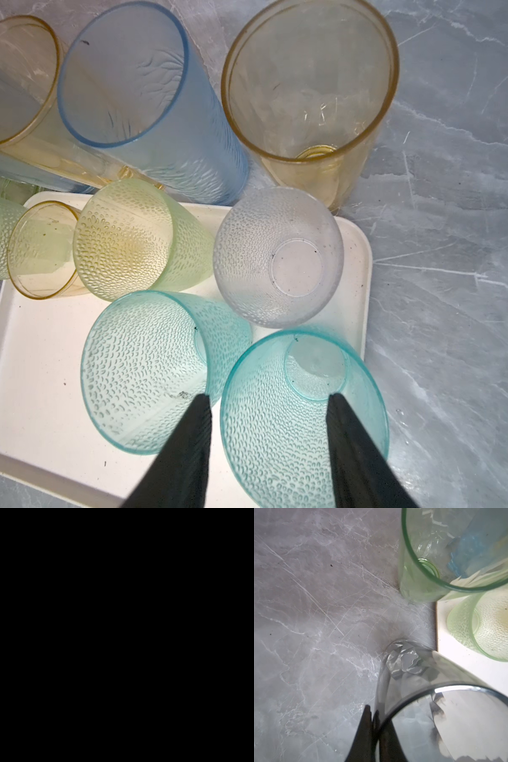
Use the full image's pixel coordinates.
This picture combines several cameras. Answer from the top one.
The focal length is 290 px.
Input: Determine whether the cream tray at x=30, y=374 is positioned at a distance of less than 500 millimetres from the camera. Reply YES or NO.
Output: YES
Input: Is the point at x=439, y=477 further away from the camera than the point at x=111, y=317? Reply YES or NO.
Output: YES
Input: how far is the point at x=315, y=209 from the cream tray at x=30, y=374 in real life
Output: 345 millimetres
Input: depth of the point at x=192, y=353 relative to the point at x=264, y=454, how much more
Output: 103 millimetres
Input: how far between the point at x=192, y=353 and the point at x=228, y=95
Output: 198 millimetres
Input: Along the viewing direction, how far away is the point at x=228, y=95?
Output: 143 millimetres
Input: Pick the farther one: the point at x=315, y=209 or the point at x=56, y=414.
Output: the point at x=56, y=414
